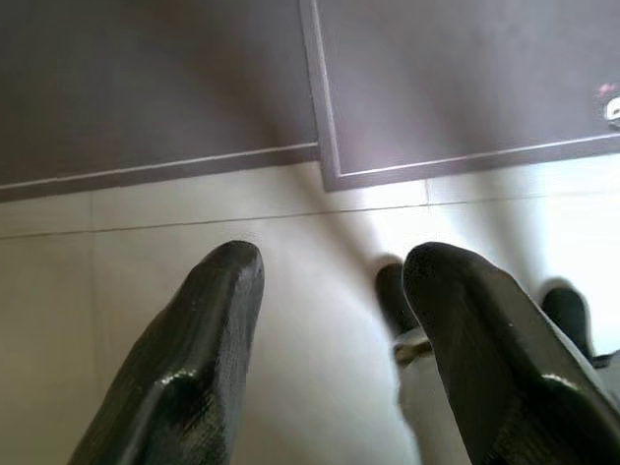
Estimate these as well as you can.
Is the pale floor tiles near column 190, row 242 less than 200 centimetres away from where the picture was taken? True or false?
True.

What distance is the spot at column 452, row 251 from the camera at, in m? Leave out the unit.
0.088

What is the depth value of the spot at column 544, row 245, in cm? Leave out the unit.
63.8

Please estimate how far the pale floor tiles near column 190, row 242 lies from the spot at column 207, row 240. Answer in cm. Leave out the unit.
3.2

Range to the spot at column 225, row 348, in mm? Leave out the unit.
66

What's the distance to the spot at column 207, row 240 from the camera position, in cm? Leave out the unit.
68.4

